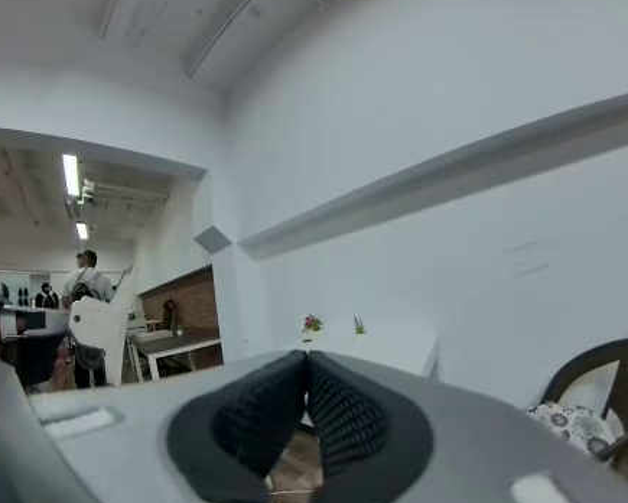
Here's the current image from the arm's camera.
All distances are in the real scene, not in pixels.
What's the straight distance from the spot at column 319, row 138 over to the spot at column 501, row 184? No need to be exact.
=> 0.95 metres
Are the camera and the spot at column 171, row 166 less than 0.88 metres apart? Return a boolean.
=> false
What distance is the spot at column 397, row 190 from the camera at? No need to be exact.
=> 1.06 metres
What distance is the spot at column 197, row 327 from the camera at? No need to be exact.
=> 2.33 metres
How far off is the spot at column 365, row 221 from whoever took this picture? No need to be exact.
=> 1.16 metres
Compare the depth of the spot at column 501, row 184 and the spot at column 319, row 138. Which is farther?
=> the spot at column 319, row 138
